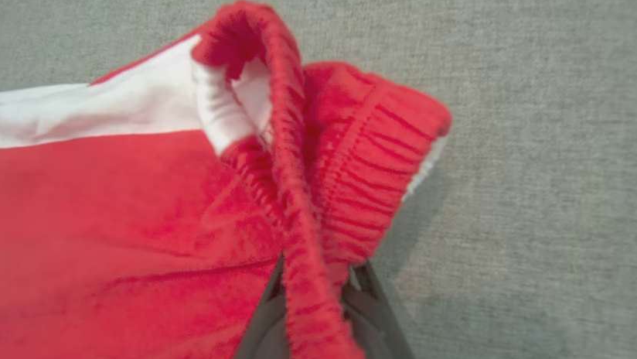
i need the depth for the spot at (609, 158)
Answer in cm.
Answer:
11.0 centimetres
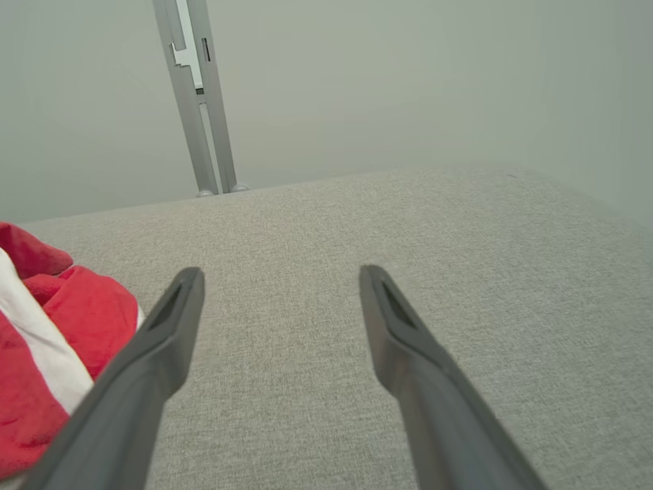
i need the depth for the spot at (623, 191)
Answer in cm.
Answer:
91.0 centimetres
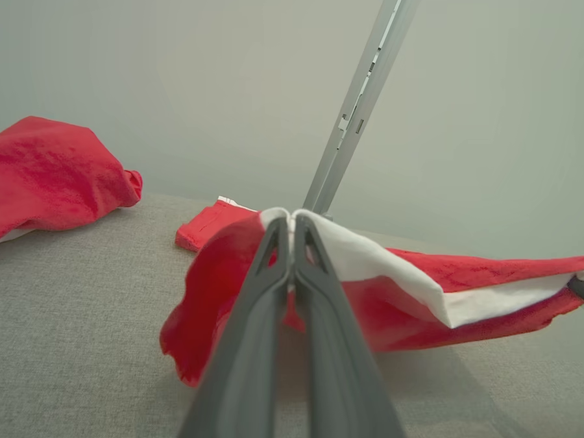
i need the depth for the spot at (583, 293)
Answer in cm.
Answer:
22.2 centimetres
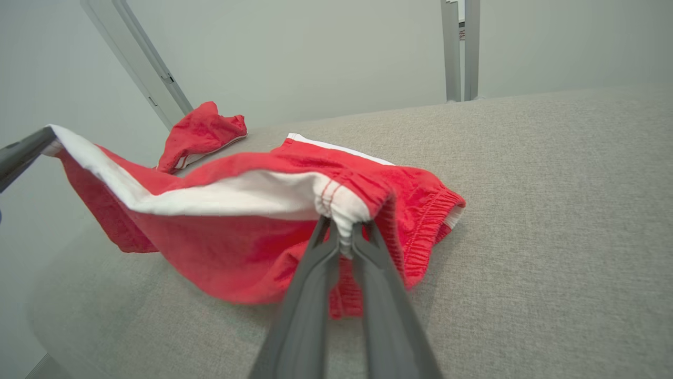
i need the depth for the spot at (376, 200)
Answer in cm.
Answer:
9.0 centimetres
